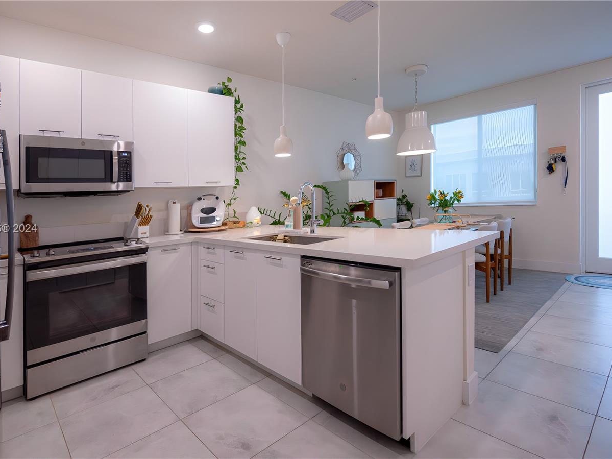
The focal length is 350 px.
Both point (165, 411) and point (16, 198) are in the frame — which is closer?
point (165, 411)

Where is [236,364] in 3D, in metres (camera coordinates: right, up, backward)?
(-0.52, -1.00, -2.54)

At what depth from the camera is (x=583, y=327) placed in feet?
10.4

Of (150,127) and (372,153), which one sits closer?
(150,127)

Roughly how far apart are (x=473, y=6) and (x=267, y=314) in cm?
300

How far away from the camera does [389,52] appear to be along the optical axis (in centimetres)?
382

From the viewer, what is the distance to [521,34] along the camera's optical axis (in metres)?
3.64

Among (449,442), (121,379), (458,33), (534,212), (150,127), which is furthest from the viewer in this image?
(534,212)

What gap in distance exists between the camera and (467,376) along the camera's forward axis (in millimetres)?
2075

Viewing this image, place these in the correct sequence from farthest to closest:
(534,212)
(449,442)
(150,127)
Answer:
(534,212)
(150,127)
(449,442)

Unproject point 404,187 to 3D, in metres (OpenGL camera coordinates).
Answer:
(1.87, 0.82, -6.88)

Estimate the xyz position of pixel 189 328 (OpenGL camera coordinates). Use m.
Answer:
(-0.99, -0.83, -2.88)

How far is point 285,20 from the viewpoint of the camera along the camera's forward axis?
294cm

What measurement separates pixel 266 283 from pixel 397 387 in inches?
39.4

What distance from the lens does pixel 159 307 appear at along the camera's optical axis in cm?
268

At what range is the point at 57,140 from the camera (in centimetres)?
236

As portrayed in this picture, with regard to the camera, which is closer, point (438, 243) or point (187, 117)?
point (438, 243)

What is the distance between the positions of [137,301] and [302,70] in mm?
3212

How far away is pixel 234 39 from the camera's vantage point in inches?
126

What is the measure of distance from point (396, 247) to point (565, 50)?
13.2ft

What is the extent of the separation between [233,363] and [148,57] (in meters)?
2.99

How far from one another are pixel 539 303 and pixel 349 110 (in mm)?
3709

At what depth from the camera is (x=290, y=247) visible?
202 centimetres
